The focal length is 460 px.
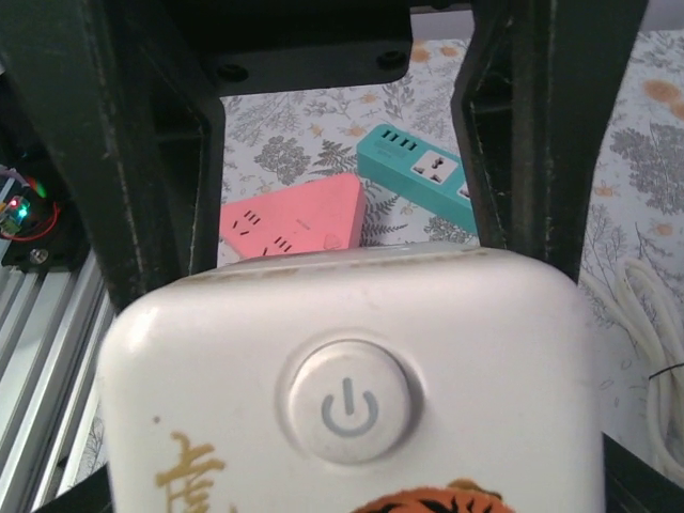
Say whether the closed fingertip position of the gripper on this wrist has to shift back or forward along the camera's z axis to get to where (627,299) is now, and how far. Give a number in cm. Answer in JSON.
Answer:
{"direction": "forward", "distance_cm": 24.4}

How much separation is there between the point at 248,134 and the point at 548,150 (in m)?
0.486

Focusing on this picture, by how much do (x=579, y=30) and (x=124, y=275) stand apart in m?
0.073

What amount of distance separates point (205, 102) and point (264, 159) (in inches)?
15.40

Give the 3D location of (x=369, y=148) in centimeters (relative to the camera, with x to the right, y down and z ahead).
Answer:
(2.7, -10.5, 44.4)

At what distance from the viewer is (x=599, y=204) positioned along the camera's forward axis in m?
0.422

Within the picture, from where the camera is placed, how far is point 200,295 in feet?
0.163

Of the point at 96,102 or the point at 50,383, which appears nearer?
the point at 96,102

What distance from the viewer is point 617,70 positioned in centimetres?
6.2

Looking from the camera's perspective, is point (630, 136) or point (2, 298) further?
point (630, 136)

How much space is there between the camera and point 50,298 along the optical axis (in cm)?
40.8

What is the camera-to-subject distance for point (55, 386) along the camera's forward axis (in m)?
0.365

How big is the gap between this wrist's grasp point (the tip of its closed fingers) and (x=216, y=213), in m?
0.057

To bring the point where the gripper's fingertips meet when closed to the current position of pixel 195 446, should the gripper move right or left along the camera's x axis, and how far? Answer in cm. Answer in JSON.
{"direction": "left", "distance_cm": 2.2}

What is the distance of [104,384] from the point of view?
0.160 feet

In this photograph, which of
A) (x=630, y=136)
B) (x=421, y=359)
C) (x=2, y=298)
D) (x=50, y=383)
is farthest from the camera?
(x=630, y=136)

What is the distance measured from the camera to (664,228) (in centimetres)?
40.1

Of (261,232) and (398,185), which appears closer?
(261,232)

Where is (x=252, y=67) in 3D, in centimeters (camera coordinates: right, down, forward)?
(-2.1, -4.5, 11.1)

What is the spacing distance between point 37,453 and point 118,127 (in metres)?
0.369

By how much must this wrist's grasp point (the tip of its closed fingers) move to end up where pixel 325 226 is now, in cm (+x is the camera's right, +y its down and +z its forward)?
(-2.0, -6.0, 28.7)

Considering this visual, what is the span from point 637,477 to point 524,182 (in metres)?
0.044

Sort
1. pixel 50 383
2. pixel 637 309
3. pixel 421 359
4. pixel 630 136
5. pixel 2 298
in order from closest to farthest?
pixel 421 359 → pixel 637 309 → pixel 50 383 → pixel 2 298 → pixel 630 136

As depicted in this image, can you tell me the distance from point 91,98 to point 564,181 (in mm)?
68

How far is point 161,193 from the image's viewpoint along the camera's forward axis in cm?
7.5

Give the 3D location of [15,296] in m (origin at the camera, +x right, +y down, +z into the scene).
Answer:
(-0.286, 0.035, 0.413)

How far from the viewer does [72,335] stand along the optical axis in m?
0.389
